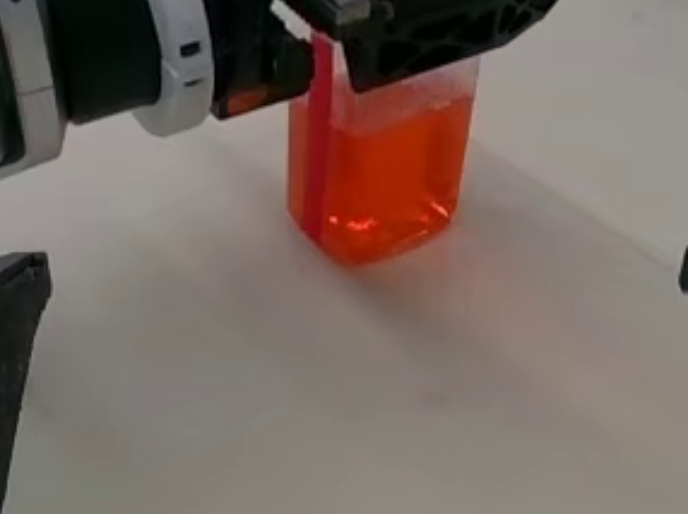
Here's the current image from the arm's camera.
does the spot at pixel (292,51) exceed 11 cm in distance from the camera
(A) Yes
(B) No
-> A
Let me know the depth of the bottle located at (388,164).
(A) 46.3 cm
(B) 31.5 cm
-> B
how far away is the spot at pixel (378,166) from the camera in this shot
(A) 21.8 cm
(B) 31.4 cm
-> B
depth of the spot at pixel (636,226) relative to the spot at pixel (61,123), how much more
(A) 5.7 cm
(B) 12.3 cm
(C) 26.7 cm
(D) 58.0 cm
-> B
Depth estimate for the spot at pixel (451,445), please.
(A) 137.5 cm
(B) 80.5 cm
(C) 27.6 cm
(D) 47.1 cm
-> C
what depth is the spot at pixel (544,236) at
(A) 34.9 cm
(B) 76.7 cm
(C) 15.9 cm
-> A
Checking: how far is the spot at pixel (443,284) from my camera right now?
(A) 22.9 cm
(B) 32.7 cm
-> B
